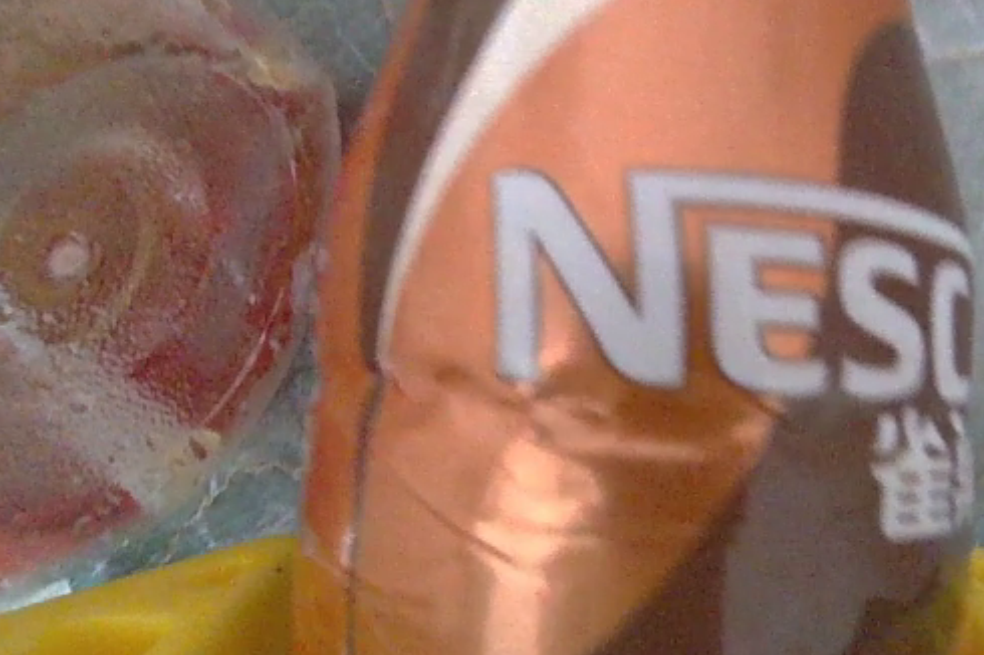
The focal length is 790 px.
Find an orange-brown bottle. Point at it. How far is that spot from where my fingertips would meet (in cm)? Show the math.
Where the fingertips would meet: pixel (601, 570), depth ≈ 9.3 cm
Orange-brown bottle: pixel (641, 493), depth ≈ 5.2 cm
Forward = object depth - fingertip depth = 5.2 - 9.3 = -4.1 cm
Right of the fingertips ≈ 0.2 cm
Down from the fingertips ≈ -2.1 cm
Straight-line distance = √(forward² + right² + down²) = √((-4.1)² + 0.2² + (-2.1)²) = 4.6 cm
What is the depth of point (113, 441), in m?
0.082
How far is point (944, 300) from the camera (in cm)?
6.1
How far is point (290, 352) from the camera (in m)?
0.110
